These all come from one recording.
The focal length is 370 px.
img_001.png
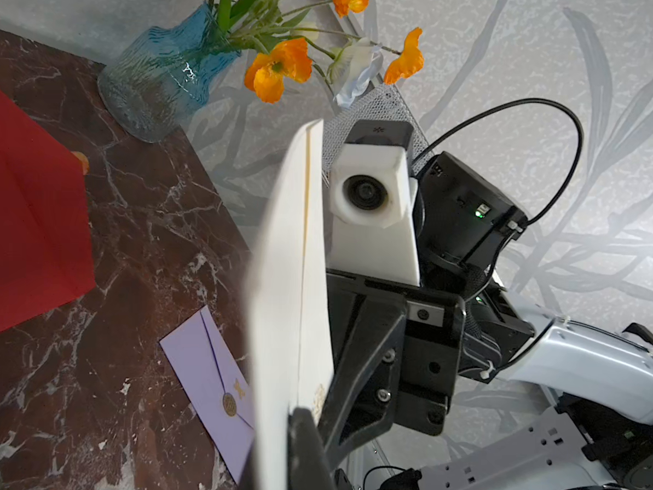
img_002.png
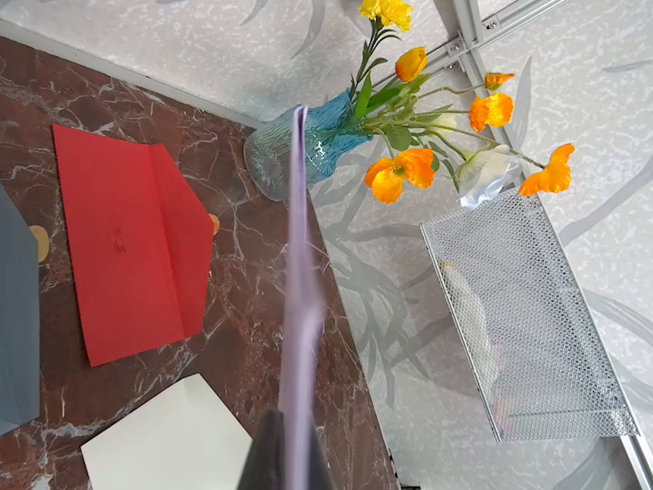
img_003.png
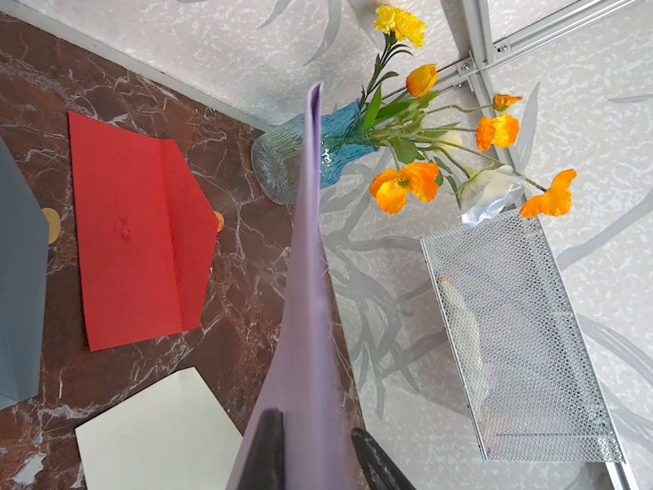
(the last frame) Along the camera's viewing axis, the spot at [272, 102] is 67.8 centimeters out.
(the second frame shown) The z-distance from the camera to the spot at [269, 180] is 62.9 centimeters.
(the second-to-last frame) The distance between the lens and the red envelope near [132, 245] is 37.0 centimeters.
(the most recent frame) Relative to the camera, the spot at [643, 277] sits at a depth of 64.3 centimeters.
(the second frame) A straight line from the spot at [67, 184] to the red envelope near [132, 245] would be 8.3 centimeters long.
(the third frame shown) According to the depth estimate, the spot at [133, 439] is 32.7 centimeters from the camera.
